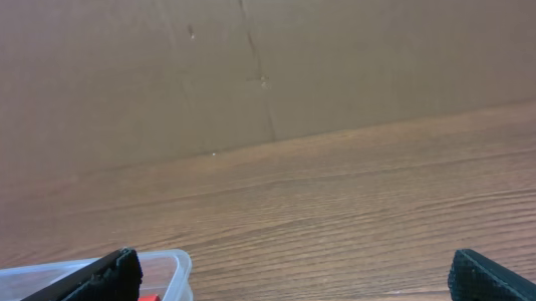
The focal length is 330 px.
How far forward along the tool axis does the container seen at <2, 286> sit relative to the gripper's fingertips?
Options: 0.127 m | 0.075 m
0.127 m
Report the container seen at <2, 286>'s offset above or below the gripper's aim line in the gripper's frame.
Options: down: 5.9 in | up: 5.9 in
down: 5.9 in
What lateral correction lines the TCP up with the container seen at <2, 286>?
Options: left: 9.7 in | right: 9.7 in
left: 9.7 in
